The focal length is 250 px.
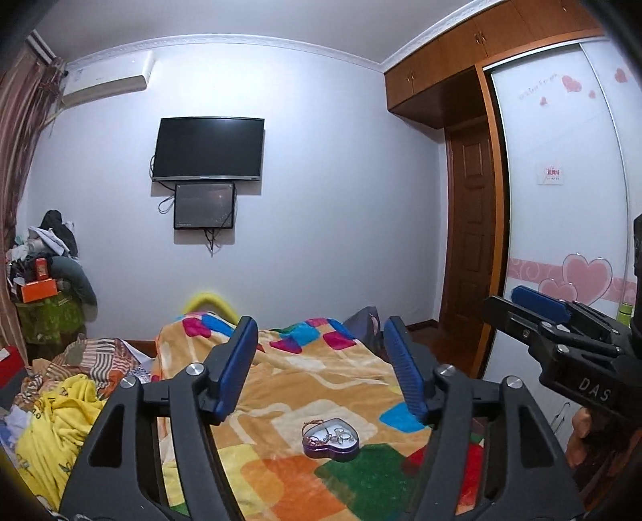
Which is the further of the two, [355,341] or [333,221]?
[333,221]

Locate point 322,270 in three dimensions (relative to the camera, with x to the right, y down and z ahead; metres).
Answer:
(0.007, 0.087, 1.802)

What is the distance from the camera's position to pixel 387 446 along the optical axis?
1.101ft

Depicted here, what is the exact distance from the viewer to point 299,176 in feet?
5.42

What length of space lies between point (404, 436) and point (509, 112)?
4.982 ft

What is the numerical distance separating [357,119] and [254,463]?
2.11m

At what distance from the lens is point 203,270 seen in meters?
1.49

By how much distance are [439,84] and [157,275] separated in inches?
91.57

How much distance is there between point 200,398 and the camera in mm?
75

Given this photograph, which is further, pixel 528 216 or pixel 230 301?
pixel 230 301

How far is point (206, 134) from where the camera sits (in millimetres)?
1311

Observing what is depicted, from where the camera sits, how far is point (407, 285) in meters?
2.13

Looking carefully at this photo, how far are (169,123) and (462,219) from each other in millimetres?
2451

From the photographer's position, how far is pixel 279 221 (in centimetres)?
164.3

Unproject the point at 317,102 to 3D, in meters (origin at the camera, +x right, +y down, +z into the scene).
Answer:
(-0.033, -1.196, 1.621)

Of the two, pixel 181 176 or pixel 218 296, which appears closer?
pixel 181 176

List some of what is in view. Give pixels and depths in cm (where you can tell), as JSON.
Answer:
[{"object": "bright patchwork blanket", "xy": [305, 381], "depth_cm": 55.6}, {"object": "brown door", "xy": [470, 249], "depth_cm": 188.6}, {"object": "reddish cord bracelet", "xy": [314, 427]}, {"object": "purple heart-shaped tin", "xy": [331, 439], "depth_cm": 36.0}]

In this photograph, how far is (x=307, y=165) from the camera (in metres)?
1.66
